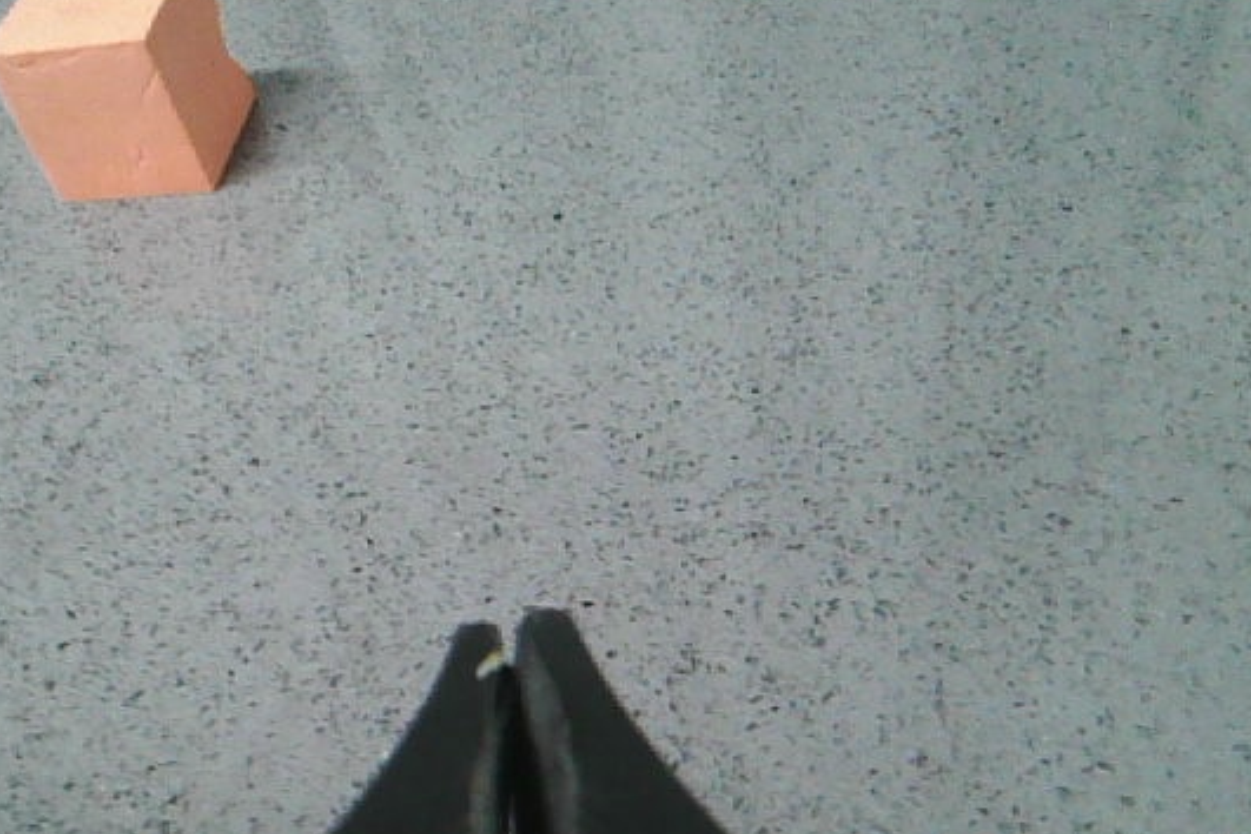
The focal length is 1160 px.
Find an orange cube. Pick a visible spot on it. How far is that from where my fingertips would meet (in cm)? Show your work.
Where the fingertips would meet: at (538, 708), depth ≈ 11.7 cm
Orange cube: at (126, 93), depth ≈ 38.9 cm
Forward = object depth − fingertip depth = 38.9 − 11.7 = 27.2 cm
Right of the fingertips ≈ -13.0 cm
Down from the fingertips ≈ -13.1 cm
Total distance = √(forward² + right² + down²) = √(27.2² + (-13.0)² + (-13.1)²) = 32.9 cm
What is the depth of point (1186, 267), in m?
0.312
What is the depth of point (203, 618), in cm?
29.1
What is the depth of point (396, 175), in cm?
40.4
